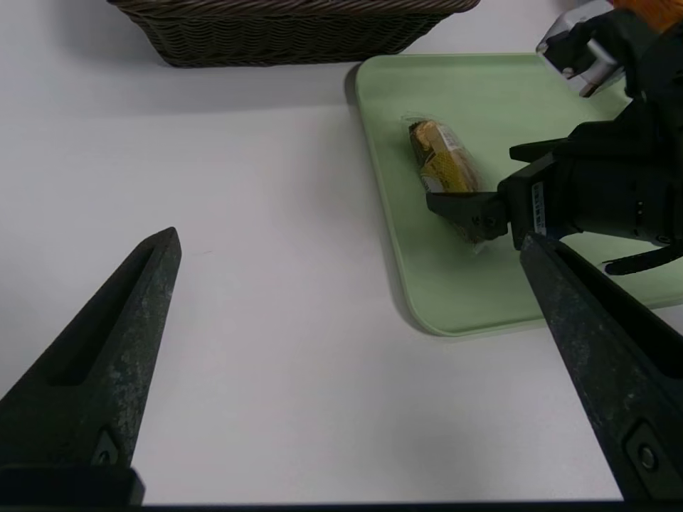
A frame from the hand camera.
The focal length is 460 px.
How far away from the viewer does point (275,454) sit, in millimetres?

The camera is 306 mm from point (275,454).

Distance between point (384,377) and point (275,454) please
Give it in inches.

Estimated: 3.7 in.

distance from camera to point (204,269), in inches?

Estimated at 13.4 in.

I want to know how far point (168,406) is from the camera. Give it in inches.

Its depth is about 11.9 in.

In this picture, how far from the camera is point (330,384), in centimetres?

I'd estimate 33.0 cm.

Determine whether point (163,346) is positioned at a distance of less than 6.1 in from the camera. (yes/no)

no

